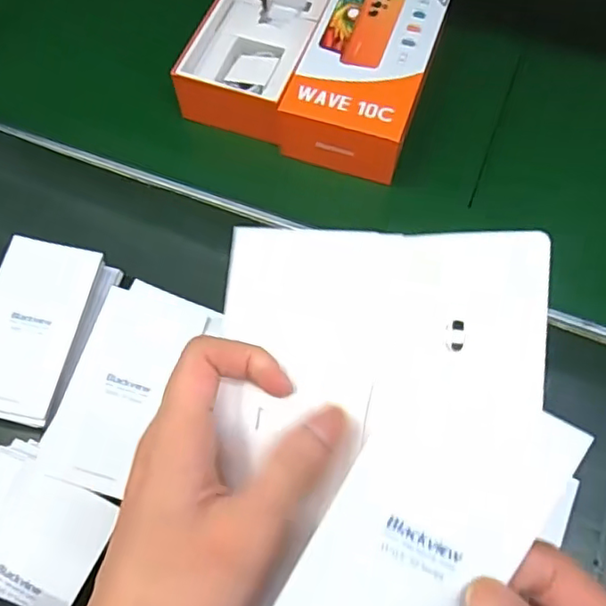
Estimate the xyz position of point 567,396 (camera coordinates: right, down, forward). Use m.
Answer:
(0.183, 0.064, 0.415)

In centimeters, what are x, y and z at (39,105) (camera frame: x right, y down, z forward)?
(-24.9, -18.6, 54.0)

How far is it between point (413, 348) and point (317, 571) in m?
0.094

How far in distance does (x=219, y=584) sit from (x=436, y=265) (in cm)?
14.7

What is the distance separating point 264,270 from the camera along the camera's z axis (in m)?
0.278

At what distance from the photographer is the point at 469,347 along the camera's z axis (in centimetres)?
23.5

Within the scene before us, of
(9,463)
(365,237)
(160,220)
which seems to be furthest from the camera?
(160,220)

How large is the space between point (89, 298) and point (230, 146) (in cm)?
19.8

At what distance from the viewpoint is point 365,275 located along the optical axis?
0.856ft

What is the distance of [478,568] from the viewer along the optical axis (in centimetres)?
20.5

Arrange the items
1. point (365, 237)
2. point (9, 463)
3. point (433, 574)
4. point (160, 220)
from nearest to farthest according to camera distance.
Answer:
point (433, 574), point (365, 237), point (9, 463), point (160, 220)

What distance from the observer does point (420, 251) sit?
0.250 m

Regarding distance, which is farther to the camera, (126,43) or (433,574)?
(126,43)

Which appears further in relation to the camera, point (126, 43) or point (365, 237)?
point (126, 43)

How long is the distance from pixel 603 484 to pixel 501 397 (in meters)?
0.221

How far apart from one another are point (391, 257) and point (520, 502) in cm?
10.7

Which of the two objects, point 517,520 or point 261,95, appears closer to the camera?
point 517,520

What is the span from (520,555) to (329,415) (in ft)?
0.266

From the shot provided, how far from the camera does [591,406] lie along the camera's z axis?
41.1cm

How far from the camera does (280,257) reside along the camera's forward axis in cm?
27.6

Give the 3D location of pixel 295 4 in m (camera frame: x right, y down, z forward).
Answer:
(-0.007, -0.277, 0.532)

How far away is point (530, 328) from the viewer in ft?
0.738

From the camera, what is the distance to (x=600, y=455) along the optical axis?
1.312ft
